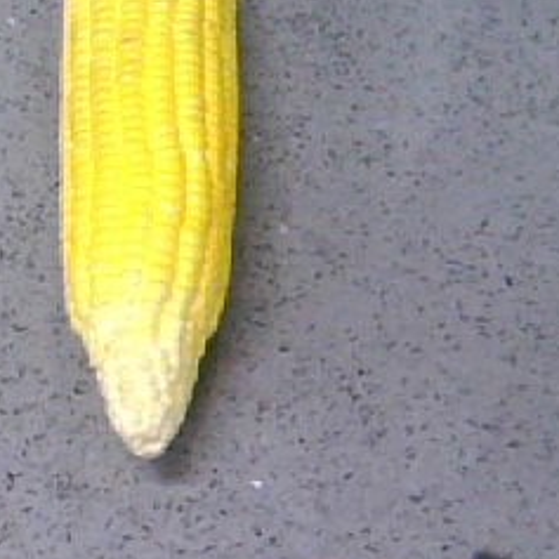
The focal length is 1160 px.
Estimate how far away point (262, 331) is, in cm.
31.0
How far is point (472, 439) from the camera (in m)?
0.291
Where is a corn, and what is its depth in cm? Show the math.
Pixel: (152, 1)
Edge pixels: (62, 171), (234, 171)
Apparent size = 234 - 62 = 172 px
Actual size: about 4.4 cm
Distance from the camera = focal length * actual size / apparent size = 1160 * 4.4 / 172 = 29.7 cm
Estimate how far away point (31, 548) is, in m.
0.274
